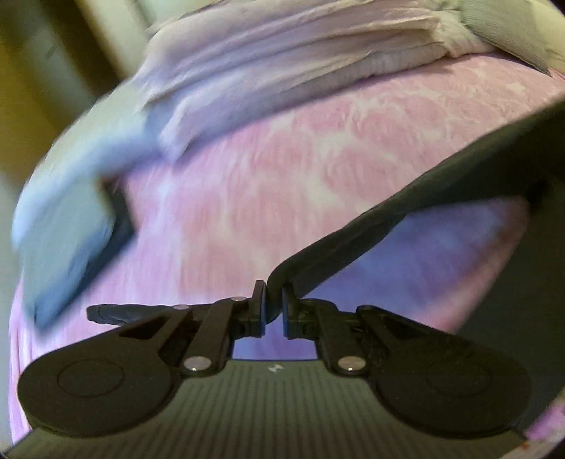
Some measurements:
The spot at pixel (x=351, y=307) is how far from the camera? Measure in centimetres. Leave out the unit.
27.5

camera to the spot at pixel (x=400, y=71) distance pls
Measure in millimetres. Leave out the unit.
532

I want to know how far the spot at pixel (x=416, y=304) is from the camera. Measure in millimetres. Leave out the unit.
253

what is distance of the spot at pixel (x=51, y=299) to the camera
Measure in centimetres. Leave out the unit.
36.4

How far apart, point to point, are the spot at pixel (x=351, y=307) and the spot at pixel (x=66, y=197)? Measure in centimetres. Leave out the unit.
61.5

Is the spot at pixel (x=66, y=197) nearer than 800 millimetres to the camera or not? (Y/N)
Y

